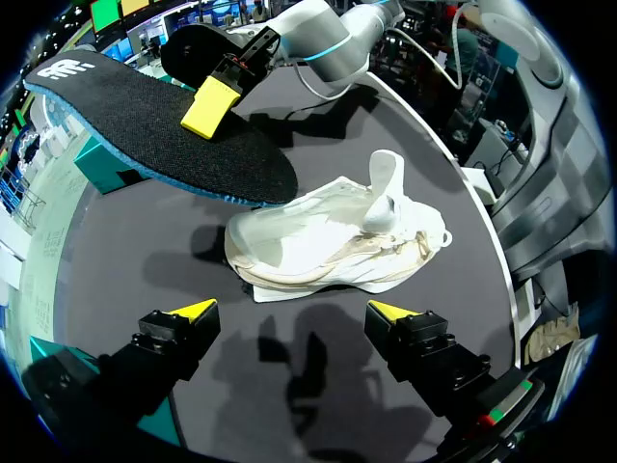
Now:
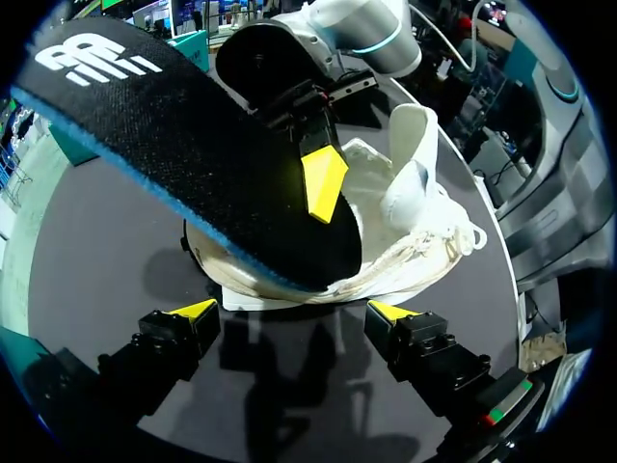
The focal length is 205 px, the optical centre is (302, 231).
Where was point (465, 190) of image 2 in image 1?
[452, 191]
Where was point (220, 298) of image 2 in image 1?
[252, 294]
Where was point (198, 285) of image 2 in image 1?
[235, 286]
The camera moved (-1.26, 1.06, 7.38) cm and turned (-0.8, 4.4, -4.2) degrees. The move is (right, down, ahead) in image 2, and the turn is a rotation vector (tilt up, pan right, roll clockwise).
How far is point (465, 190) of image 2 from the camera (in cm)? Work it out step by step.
In image 1: (452, 191)
Lens distortion: too large to triangulate
Estimated depth ≈ 29.4 cm
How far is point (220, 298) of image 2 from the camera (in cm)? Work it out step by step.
In image 1: (252, 294)
Lens distortion: too large to triangulate
Estimated depth ≈ 17.2 cm
